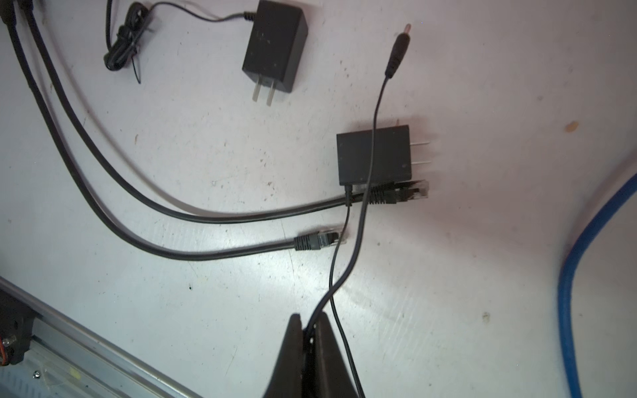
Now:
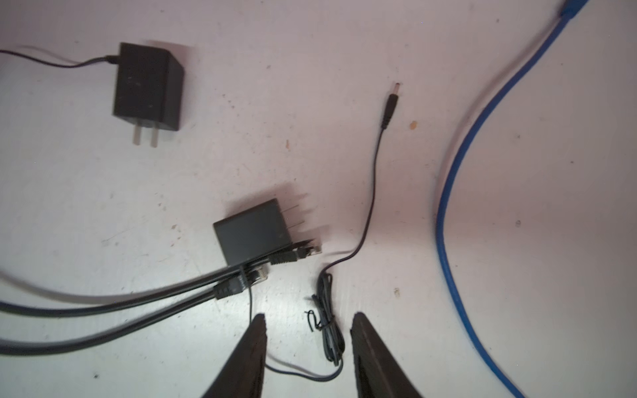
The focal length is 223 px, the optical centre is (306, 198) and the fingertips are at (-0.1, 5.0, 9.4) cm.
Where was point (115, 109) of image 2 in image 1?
[245, 64]
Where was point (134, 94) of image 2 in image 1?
[263, 51]
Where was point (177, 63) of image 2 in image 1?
[305, 23]
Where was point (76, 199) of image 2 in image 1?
[198, 141]
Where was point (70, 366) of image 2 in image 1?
[174, 272]
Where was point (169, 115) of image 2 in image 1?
[288, 76]
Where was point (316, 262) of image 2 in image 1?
[399, 255]
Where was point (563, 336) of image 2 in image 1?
out of view
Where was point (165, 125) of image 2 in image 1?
[282, 85]
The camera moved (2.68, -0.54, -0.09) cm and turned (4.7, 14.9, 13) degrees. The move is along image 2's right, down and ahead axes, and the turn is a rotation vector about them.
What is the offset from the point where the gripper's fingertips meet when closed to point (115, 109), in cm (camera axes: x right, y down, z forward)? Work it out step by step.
In image 1: (245, 64)
Lens distortion: small
Corrected for the turn = (245, 64) rotated by (-4.7, -14.9, -13) degrees = (151, 97)
Shift in x = 151 - 115 = 36 px
Pixels from centre = 151 - 306 = -155 px
Depth = (focal length · move right - pixels from centre · move ahead) / shift = (223 · 2.68 - (-155) · (-0.09)) / 36 = (597.64 - 13.95) / 36 = 583.69 / 36 = 16.2 cm
Right of the camera ≈ -13.8 cm
Down from the camera ≈ -6.1 cm
Offset = (right, down, depth) - fingertips = (-13.8, -6.1, 16.2) - (-0.1, 5.0, 9.4) = (-13.7, -11.1, 6.8) cm
Between the fingers? no
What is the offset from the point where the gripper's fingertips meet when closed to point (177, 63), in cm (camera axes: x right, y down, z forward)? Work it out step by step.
In image 1: (305, 23)
Lens distortion: small
Corrected for the turn = (305, 23) rotated by (-4.7, -14.9, -13) degrees = (210, 53)
Shift in x = 210 - 177 = 33 px
Pixels from centre = 210 - 306 = -96 px
Depth = (focal length · move right - pixels from centre · move ahead) / shift = (223 · 2.68 - (-96) · (-0.09)) / 33 = (597.64 - 8.64) / 33 = 589 / 33 = 17.8 cm
Right of the camera ≈ -10.2 cm
Down from the camera ≈ -10.1 cm
Offset = (right, down, depth) - fingertips = (-10.2, -10.1, 17.8) - (-0.1, 5.0, 9.4) = (-10.1, -15.1, 8.4) cm
Between the fingers? no
